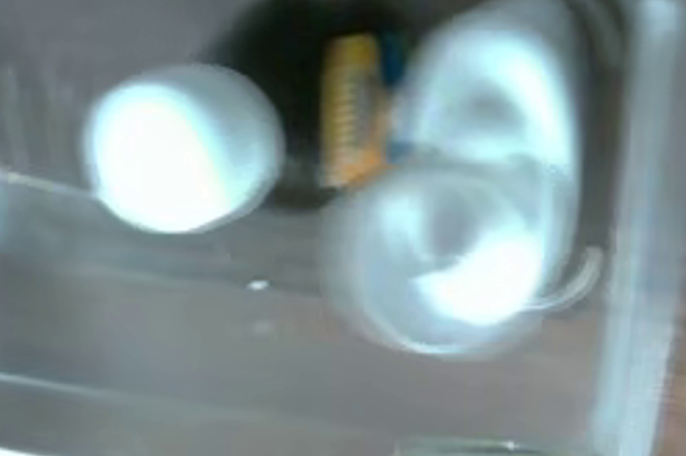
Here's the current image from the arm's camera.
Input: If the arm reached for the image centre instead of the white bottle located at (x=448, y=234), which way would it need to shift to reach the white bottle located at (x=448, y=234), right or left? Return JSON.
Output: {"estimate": "right"}
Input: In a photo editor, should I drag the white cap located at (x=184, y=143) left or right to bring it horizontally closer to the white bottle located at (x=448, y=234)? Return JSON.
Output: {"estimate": "right"}
